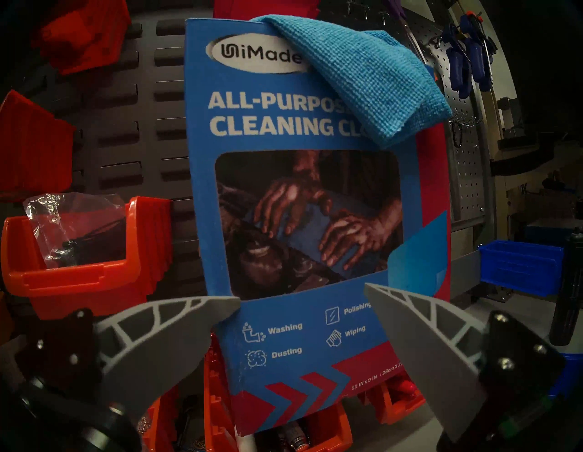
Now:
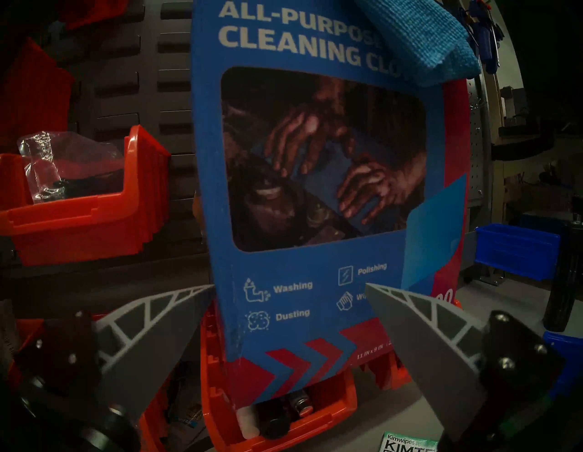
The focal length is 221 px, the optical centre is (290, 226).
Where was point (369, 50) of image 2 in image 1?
[340, 118]
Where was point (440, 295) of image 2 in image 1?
hidden
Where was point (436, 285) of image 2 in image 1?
hidden
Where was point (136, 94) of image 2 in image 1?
[137, 143]
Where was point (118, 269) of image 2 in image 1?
hidden
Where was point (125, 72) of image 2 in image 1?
[124, 122]
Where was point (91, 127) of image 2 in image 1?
[95, 175]
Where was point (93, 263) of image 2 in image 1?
hidden
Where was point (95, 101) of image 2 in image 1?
[98, 150]
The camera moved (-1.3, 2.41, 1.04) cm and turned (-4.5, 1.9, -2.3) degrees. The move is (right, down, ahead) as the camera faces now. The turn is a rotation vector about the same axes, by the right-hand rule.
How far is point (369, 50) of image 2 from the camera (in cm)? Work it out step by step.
Match in image 1: (340, 118)
Lens distortion: too large to triangulate
Depth by eye ≈ 9.6 cm
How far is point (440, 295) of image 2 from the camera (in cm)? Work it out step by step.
Match in image 1: hidden, so can't triangulate
Depth by eye ≈ 15.5 cm
